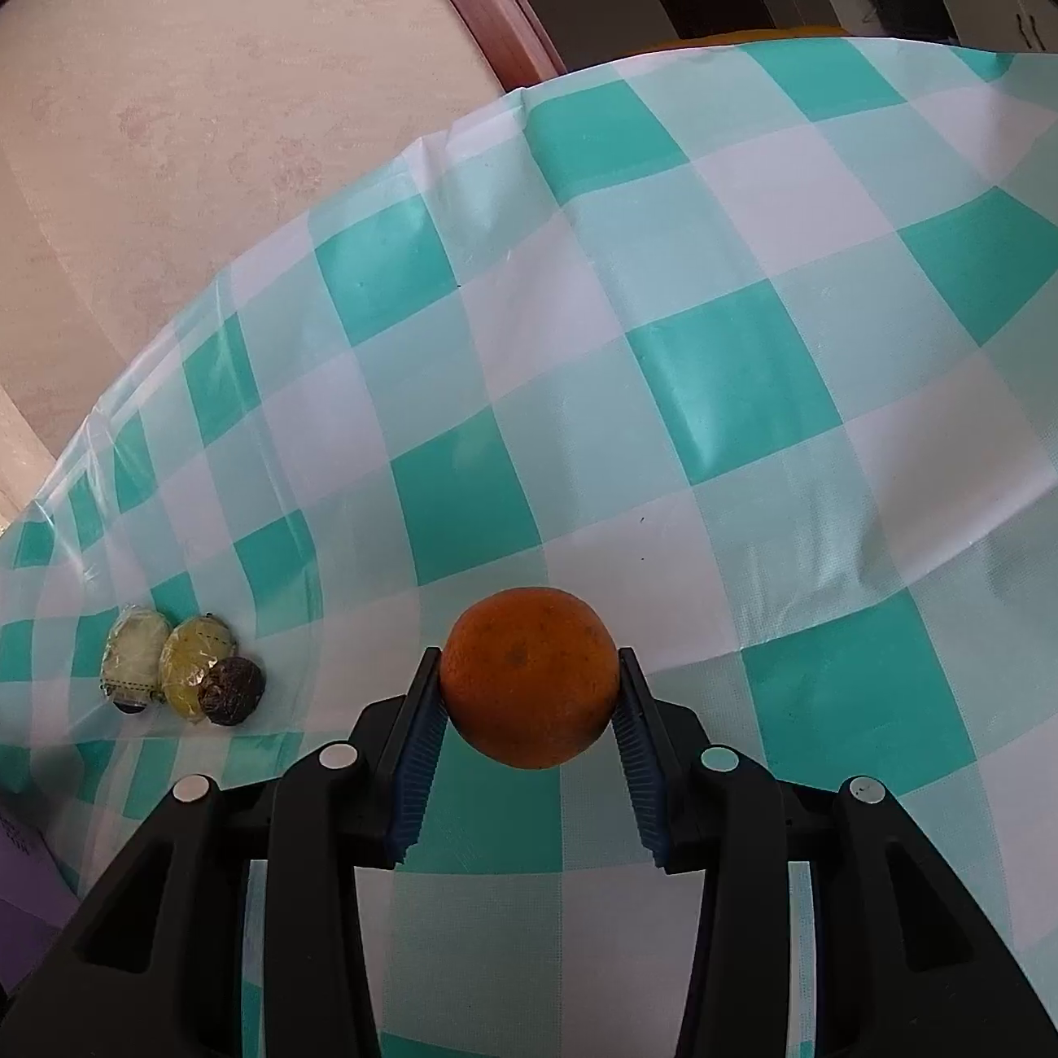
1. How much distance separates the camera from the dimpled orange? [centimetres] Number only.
9.7
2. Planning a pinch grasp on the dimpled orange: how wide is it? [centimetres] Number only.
3.8
